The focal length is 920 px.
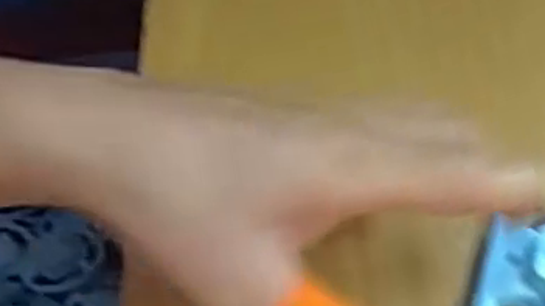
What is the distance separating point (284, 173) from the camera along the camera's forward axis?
0.26 meters

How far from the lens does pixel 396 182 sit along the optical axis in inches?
10.52

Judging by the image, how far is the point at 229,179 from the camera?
0.26 metres

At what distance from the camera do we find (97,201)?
10.41 inches

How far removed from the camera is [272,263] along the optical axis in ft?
0.86

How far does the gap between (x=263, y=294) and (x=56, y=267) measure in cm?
93.0

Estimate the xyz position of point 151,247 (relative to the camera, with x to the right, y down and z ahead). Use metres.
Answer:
(-0.034, 0.027, 0.266)

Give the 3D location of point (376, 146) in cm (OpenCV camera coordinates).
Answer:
(3.1, -0.2, 26.7)

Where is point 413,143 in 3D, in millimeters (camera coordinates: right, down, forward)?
(44, -3, 283)

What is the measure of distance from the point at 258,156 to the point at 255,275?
35mm

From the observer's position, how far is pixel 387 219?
0.36m

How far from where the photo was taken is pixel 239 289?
10.45 inches

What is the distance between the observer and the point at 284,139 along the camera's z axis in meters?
0.26

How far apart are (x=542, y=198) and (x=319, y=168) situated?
0.07 metres

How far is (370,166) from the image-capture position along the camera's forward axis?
0.870 ft
